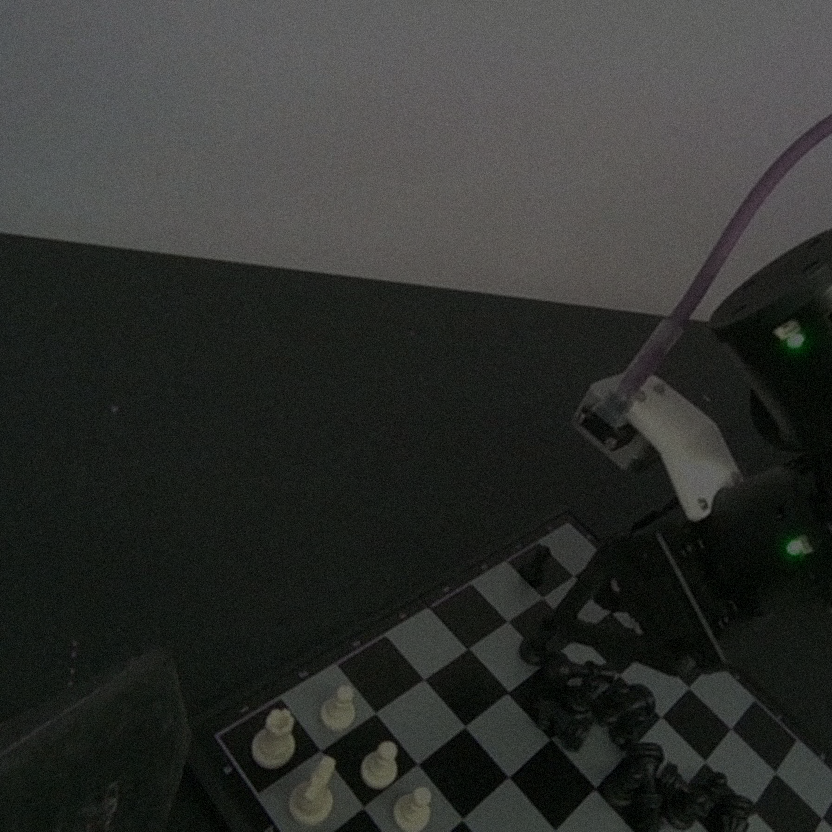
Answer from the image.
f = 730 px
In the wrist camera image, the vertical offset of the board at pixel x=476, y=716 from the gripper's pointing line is 20.5 centimeters down.
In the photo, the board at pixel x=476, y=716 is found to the left of the gripper.
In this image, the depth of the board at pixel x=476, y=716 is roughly 36.3 centimeters.
